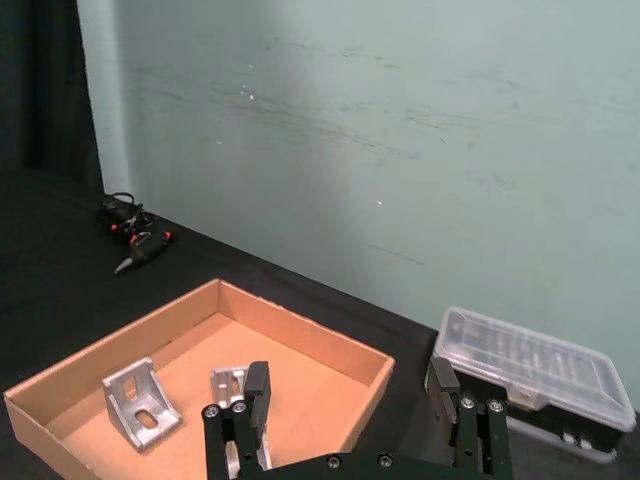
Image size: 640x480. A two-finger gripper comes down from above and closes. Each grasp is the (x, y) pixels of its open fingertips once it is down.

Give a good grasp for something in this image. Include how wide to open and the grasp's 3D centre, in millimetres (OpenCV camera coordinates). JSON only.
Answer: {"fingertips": [[95, 417], [175, 397]], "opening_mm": 54, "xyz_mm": [-133, 122, 286]}

